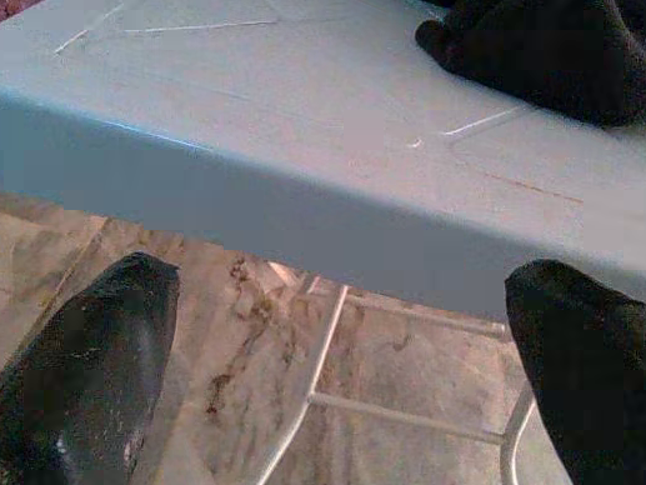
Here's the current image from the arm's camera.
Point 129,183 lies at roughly eighteen centimetres from the camera.
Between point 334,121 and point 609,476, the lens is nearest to point 609,476.
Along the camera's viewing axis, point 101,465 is seven centimetres out.
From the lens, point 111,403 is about seven centimetres away.
